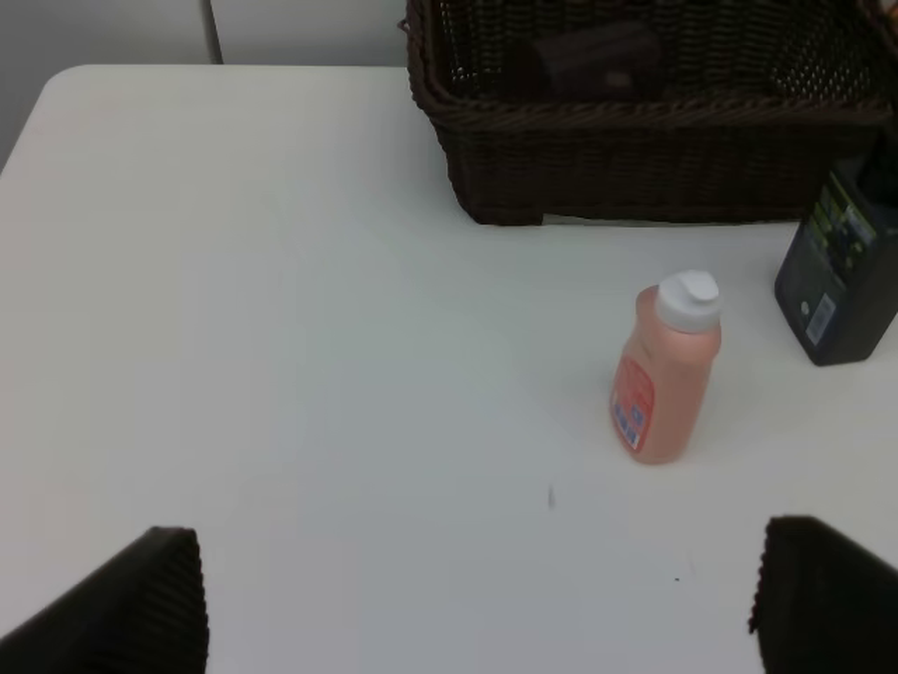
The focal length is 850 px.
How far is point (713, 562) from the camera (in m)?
0.407
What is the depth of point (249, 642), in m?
0.378
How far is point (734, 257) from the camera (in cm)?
54.4
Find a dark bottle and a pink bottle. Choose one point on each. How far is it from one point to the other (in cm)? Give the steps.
Dark bottle: at (842, 274), depth ≈ 44.6 cm
Pink bottle: at (667, 371), depth ≈ 38.9 cm
Offset in the image plane ≈ 11.5 cm
Depth offset = 44.6 - 38.9 = 5.7 cm
Total distance = √(offset in the image plane² + depth offset²) = √(11.5² + 5.7²) = 12.8 cm
